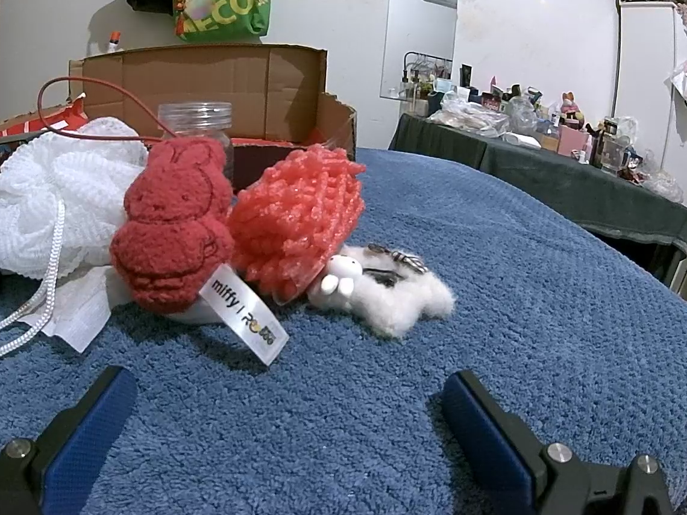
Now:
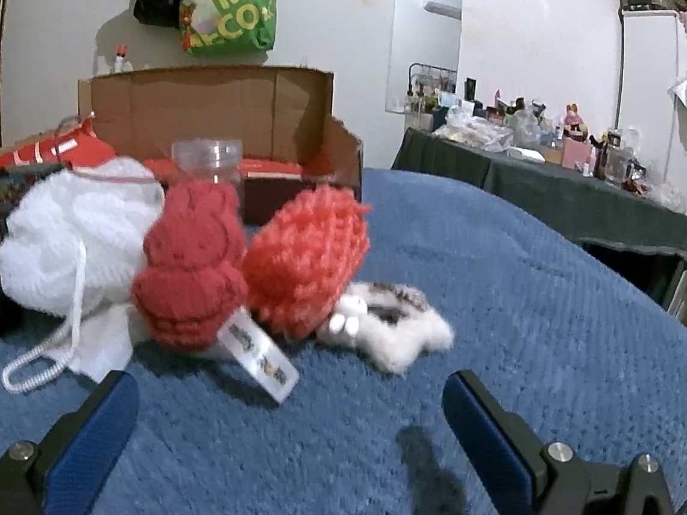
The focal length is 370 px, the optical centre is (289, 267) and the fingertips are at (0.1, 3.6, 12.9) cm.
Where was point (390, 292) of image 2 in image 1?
[386, 255]
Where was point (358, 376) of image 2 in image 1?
[353, 340]
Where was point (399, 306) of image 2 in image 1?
[396, 269]
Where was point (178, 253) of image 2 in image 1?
[159, 205]
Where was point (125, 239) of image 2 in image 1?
[106, 197]
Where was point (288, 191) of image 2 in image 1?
[279, 155]
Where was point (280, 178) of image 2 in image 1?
[271, 146]
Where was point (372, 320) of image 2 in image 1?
[367, 281]
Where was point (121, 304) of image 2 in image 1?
[100, 266]
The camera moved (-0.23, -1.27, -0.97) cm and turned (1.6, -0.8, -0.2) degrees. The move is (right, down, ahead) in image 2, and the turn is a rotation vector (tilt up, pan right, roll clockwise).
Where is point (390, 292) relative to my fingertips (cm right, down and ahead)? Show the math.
In image 1: (386, 255)
Lens distortion: small
Corrected for the turn = (386, 255) rotated by (-1.6, 0.8, 0.2) degrees = (392, 266)
Disparity in y = 266 - 292 = -26 px
Pixels from centre = 266 - 267 = -1 px
Depth = (focal length · move down - pixels from centre · move ahead) / disparity = (370 · (-1.27) - (-1) · (-0.97)) / (-26) = (-469.9 - 0.97) / (-26) = -470.87 / (-26) = 18.1 cm
Right of the camera = (x - centre x) · depth / focal length = (390 - 289) · 18.1 / 370 = 4.9 cm
Down from the camera = (y - centre y) · depth / focal length = (292 - 267) · 18.1 / 370 = 1.2 cm
From the fingertips = (right, down, depth) - fingertips = (4.9, 1.2, 18.1) - (0.1, 3.6, 12.9) = (4.8, -2.4, 5.2) cm
Would closing now pinch that exact spot? no
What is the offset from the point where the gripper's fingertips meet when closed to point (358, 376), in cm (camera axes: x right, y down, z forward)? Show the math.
In image 1: (353, 340)
Lens distortion: too large to triangulate
Estimated depth ≈ 14.0 cm
Right of the camera ≈ 2.7 cm
Down from the camera ≈ 4.3 cm
From the fingertips = (right, down, depth) - fingertips = (2.7, 4.3, 14.0) - (0.1, 3.6, 12.9) = (2.6, 0.7, 1.1) cm
Would closing now pinch that exact spot? maybe
